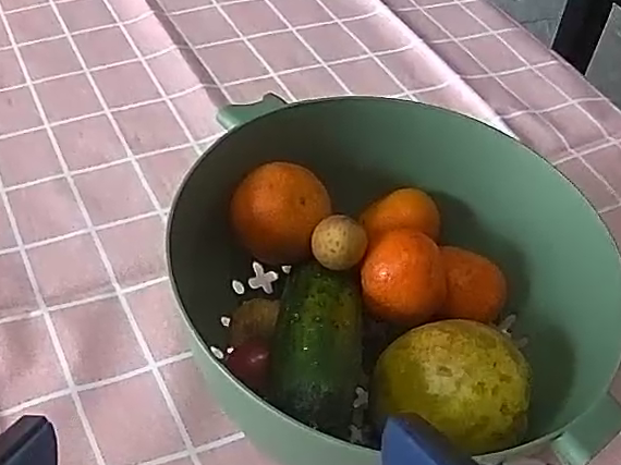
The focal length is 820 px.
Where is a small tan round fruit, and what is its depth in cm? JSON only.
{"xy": [338, 241], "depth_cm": 34.7}
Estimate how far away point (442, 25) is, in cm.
60.0
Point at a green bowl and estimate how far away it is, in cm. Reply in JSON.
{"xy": [575, 273], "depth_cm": 35.7}
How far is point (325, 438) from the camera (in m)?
0.262
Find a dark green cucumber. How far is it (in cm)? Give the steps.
Position in the image: (317, 344)
Edges: (273, 339), (364, 356)
Apparent span = sqrt((364 - 273)**2 + (356 - 339)**2) = 93 px
Actual span ~ 3.6 cm
Distance = focal length * actual span / apparent span = 820 * 3.6 / 93 = 31.7 cm
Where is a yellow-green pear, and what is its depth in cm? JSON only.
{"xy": [449, 384], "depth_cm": 30.9}
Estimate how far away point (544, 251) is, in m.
0.378
